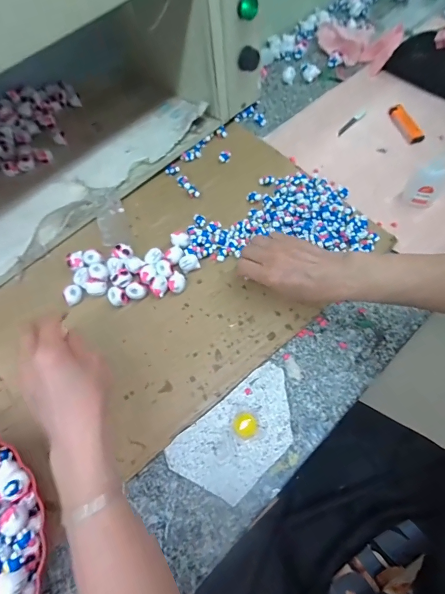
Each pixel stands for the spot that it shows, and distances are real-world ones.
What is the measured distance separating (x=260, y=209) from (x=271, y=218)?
3.0 centimetres

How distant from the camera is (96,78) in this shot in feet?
2.26

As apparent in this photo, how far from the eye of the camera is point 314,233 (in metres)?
0.47

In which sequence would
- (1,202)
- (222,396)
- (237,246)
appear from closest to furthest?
(222,396) → (237,246) → (1,202)

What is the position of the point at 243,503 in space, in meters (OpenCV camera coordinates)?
(0.022, 0.216, 0.363)

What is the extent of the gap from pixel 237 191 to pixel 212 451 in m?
0.37

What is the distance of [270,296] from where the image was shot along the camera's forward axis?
0.45 meters

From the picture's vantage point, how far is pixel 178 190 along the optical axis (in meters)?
0.55

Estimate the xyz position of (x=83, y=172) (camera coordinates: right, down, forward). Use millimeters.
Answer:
(-220, -197, 550)

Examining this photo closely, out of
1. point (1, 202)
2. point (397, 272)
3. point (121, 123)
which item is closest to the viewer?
point (397, 272)

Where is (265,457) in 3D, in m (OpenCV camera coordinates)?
(0.046, 0.173, 0.373)

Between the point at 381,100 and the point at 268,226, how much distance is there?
1.178 ft

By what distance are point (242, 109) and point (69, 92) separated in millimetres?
318

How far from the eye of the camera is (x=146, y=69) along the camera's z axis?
0.62 meters

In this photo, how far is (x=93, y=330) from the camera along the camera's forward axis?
17.12 inches

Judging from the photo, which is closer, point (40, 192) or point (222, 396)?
point (222, 396)

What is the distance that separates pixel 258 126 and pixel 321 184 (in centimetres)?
18.1

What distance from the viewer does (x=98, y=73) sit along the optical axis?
685mm

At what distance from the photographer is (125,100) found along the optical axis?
2.060 ft

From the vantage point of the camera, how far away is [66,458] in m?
0.29

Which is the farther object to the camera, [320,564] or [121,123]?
[121,123]

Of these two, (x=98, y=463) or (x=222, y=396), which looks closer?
(x=98, y=463)

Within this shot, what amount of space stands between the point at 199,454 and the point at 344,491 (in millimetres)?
223
